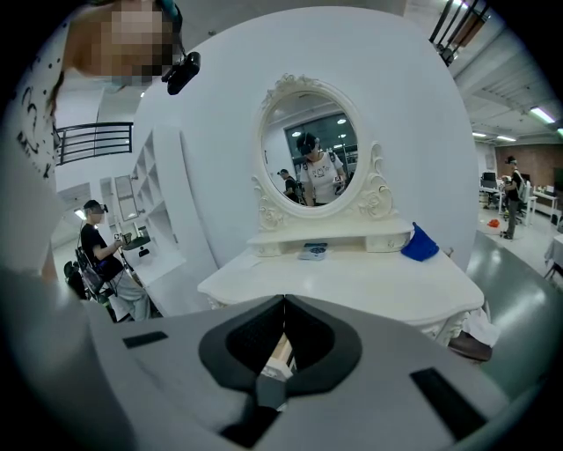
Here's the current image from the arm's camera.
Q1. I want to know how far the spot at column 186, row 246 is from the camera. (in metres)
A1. ~0.924 metres.

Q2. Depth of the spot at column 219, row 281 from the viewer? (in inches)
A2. ~21.0 inches.

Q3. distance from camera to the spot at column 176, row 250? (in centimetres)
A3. ~128.6 centimetres.

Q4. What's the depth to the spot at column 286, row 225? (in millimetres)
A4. ~693 millimetres.

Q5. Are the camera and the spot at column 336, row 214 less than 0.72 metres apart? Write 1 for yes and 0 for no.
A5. 1

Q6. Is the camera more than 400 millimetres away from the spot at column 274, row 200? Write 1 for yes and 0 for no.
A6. 1

